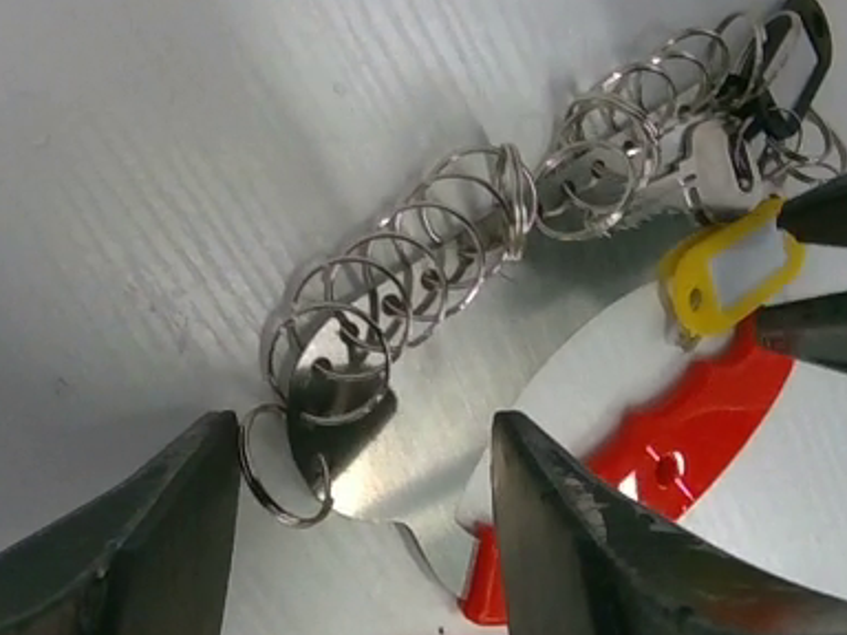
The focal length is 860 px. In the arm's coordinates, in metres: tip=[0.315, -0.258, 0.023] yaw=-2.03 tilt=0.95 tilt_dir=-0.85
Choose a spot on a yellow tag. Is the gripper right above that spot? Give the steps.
Yellow tag: at (720, 274)
Where the gripper would land: (332, 421)
Error right in the picture ≈ 0.100 m
Error up in the picture ≈ 0.027 m
Picture right, in the arm's axes = (cos(yaw), sin(yaw)) = (cos(-2.03), sin(-2.03)) = (-0.443, -0.896)
Picture up, in the arm's axes = (-sin(yaw), cos(yaw)) = (0.896, -0.443)
Move = error right × picture right + error up × picture up = 0.100 × (-0.443, -0.896) + 0.027 × (0.896, -0.443) = (-0.020, -0.102) m
Target = tip + move = (0.315, -0.258) + (-0.020, -0.102) = (0.295, -0.360) m
Distance to move = √((-0.020)² + (-0.102)²) = 0.104 m
Lined up (within 0.02 m)? 0.104 ≥ 0.02, so no
